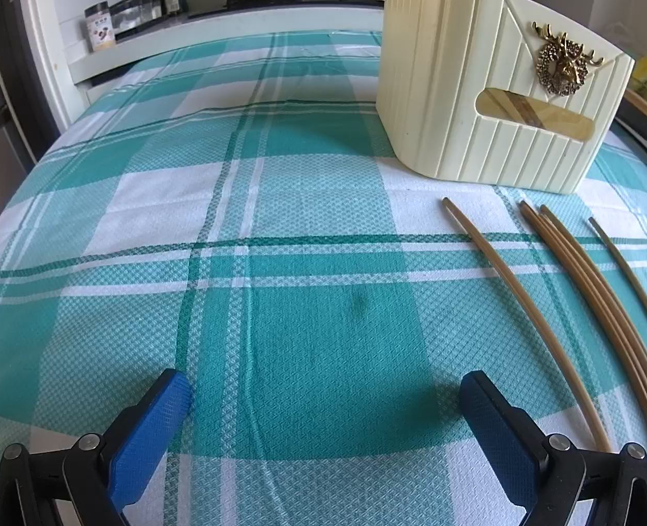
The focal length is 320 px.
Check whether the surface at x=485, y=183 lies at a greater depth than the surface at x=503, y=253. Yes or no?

yes

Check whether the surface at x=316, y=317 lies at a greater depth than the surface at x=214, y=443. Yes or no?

yes

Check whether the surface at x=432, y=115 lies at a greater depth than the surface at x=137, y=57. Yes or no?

no

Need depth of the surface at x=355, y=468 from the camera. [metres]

0.090

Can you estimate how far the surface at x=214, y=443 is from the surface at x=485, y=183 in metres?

0.209

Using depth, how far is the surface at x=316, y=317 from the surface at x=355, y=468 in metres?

0.061

